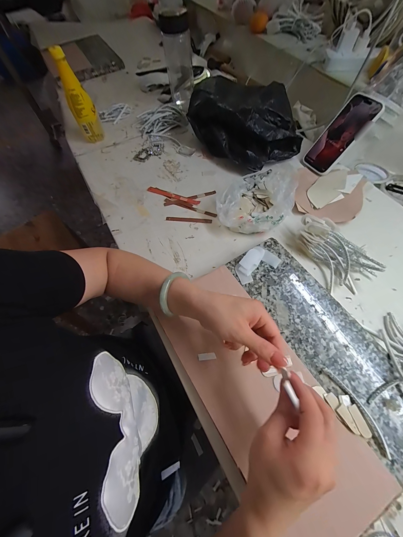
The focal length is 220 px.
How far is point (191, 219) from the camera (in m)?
0.502
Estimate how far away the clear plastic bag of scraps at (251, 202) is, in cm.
48.3
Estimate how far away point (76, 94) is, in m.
0.544
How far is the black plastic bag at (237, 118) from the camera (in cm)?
58.8
